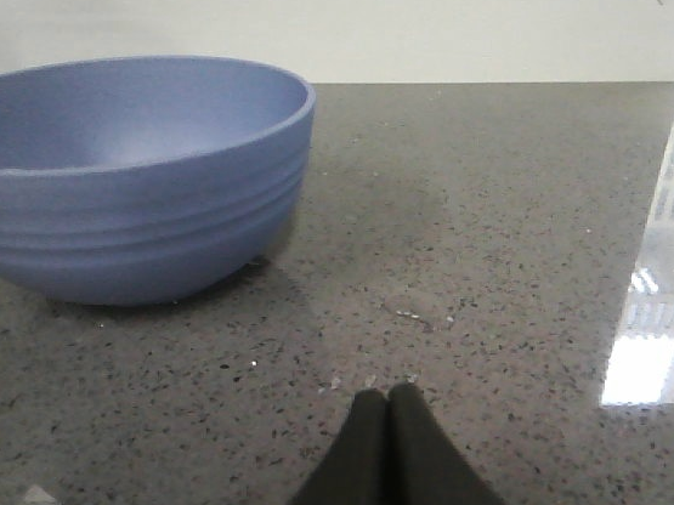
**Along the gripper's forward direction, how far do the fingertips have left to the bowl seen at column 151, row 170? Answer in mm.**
77

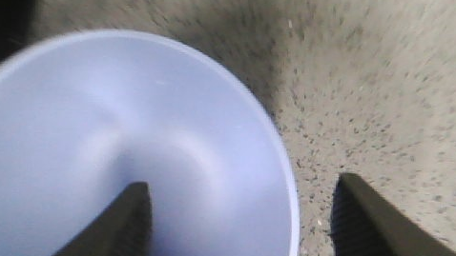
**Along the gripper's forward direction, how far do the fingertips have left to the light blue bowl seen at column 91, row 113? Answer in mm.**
116

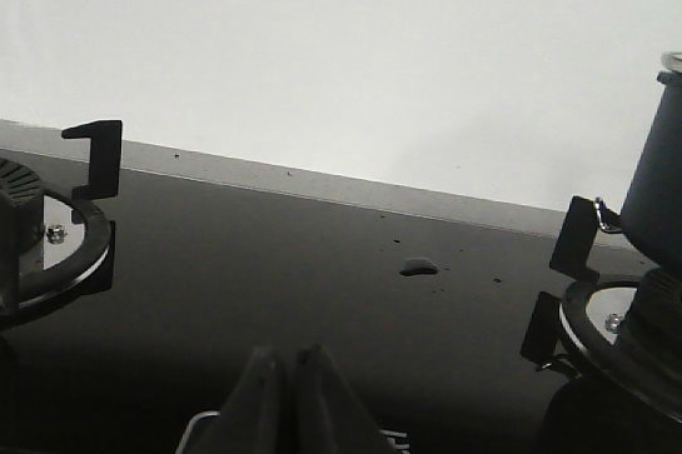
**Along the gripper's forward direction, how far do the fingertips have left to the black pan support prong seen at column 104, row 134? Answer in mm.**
275

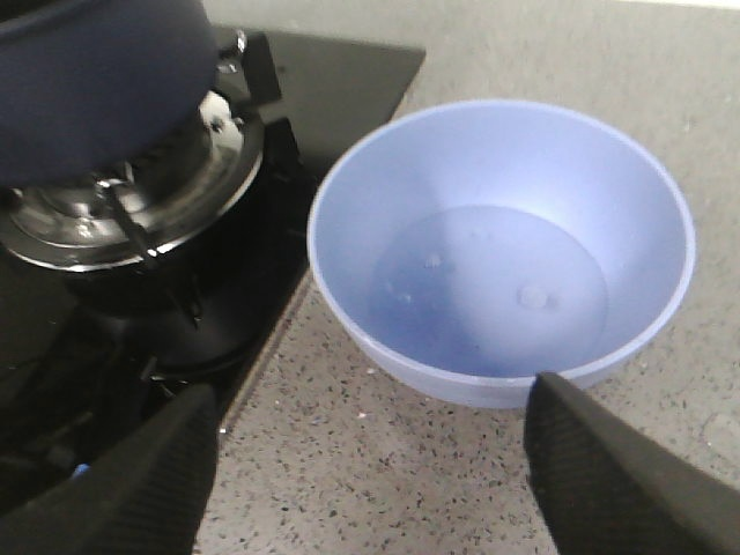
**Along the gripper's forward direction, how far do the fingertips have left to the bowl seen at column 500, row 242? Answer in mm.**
179

